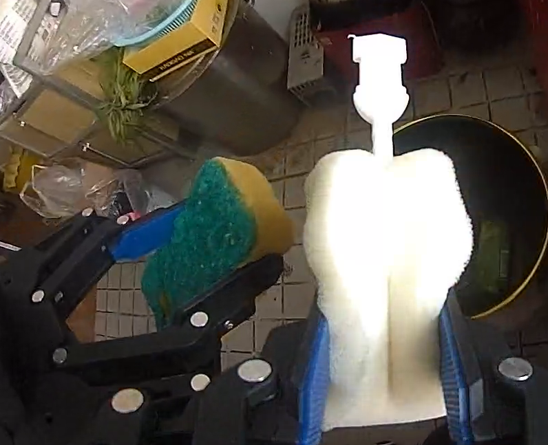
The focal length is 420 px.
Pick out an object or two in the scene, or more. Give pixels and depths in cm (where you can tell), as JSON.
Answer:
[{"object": "white plastic stem", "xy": [380, 75]}, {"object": "cluttered shelf", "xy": [60, 68], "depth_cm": 91.8}, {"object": "metal drum", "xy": [239, 82], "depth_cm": 102.5}, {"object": "sponge", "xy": [211, 233], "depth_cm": 19.0}]

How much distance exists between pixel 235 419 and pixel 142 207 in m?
1.150

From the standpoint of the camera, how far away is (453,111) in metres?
0.961

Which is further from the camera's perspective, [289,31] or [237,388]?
[289,31]

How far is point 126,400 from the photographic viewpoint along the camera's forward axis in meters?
0.078

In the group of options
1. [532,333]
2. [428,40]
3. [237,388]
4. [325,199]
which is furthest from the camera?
[428,40]

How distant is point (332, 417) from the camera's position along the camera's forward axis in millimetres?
111

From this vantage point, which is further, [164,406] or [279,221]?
[279,221]

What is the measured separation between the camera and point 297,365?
8.8 centimetres

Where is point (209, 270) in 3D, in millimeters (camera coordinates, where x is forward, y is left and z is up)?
(187, 29, -21)

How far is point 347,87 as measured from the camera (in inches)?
44.17

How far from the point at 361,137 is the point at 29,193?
126.1cm

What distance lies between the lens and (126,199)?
47.83 inches

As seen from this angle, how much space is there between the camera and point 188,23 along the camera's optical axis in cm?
82.8

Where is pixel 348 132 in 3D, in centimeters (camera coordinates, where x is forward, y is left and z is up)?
(111.8, -19.9, 24.4)

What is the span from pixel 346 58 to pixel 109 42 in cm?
59.3

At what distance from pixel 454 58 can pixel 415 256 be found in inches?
42.60

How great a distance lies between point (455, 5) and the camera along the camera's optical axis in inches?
31.80
